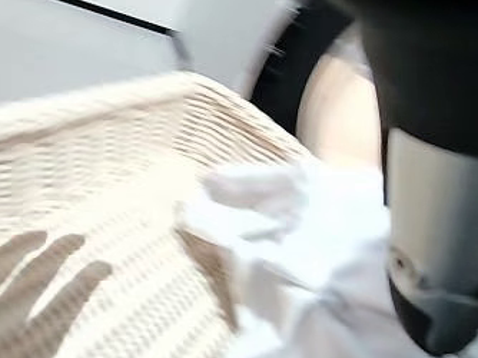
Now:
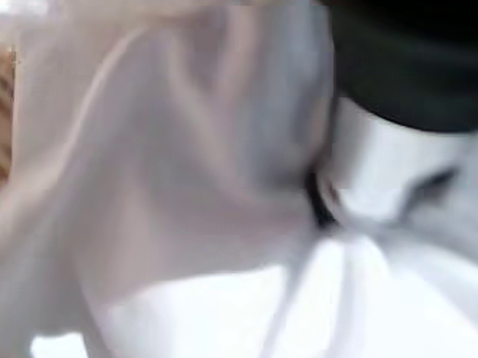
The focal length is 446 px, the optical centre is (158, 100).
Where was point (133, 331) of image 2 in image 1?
out of view
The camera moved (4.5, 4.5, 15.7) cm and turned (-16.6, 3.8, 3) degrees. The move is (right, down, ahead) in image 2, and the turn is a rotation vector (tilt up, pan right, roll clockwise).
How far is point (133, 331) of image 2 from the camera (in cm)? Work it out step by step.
Match in image 1: out of view, so can't triangulate
Depth by eye ≈ 9.2 cm
